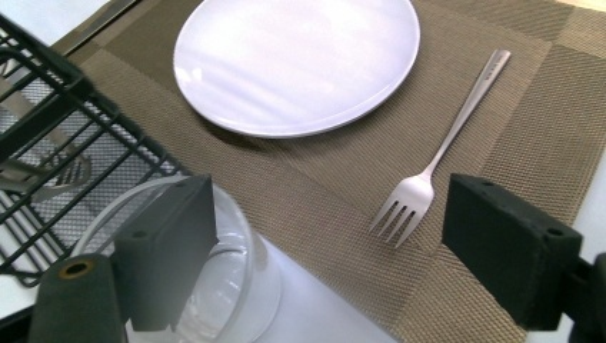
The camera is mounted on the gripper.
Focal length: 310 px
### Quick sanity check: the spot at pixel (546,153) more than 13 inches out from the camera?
no

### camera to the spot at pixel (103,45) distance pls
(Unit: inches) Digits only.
12.2

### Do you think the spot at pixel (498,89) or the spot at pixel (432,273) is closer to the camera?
spot at pixel (432,273)

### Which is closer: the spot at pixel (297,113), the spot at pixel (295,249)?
spot at pixel (295,249)

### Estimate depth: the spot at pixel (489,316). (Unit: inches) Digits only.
6.5

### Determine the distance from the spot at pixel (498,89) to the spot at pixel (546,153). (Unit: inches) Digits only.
2.3

